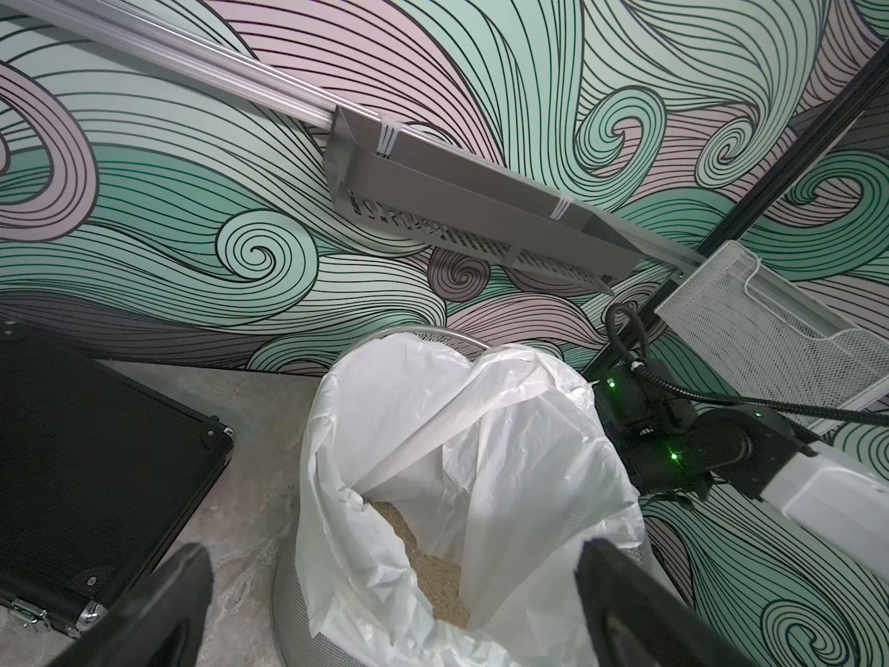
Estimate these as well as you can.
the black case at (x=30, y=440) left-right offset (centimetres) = 36 to the left
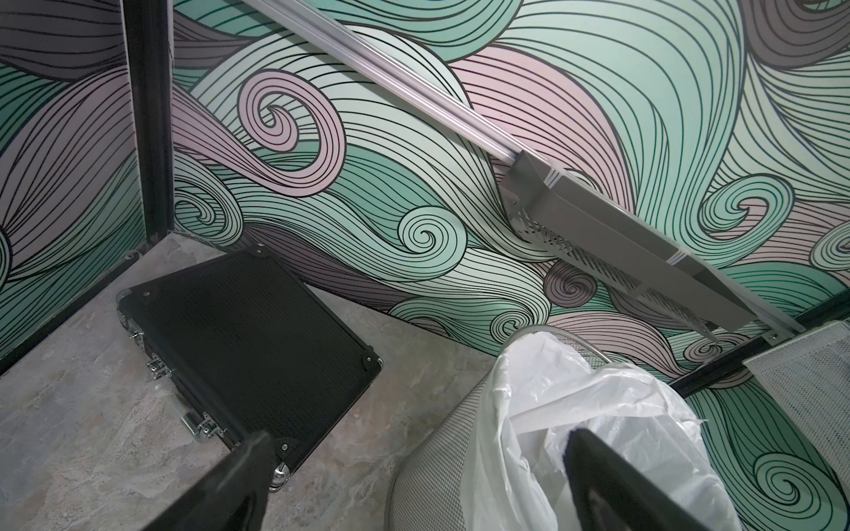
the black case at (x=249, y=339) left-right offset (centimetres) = 23 to the left
